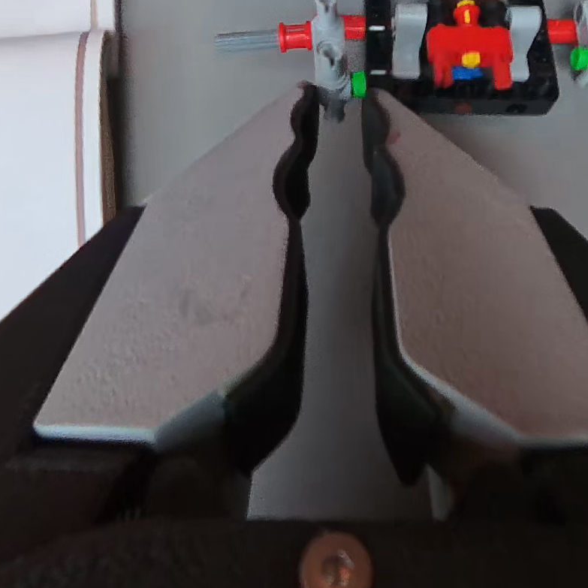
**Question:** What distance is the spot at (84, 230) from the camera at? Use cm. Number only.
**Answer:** 15.6

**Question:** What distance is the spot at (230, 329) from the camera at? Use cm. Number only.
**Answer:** 7.9

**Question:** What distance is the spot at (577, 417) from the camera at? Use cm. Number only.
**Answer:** 6.8

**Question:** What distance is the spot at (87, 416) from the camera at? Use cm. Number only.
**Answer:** 7.3

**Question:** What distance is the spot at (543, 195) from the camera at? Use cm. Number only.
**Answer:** 16.6

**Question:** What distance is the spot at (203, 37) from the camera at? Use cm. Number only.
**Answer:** 17.9

